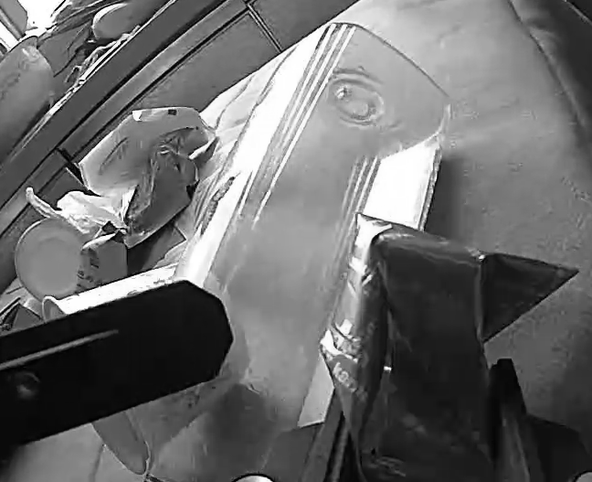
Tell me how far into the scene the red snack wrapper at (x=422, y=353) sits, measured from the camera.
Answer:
0.101m.
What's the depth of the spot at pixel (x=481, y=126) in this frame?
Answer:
0.192m.
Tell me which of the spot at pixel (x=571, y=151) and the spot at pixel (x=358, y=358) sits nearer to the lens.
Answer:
The spot at pixel (x=358, y=358).
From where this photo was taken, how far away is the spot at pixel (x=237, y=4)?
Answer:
0.826m.
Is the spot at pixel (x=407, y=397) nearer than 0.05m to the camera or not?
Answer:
No.
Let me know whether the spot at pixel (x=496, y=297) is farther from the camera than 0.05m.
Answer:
Yes.
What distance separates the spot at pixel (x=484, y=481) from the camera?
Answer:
0.096m.
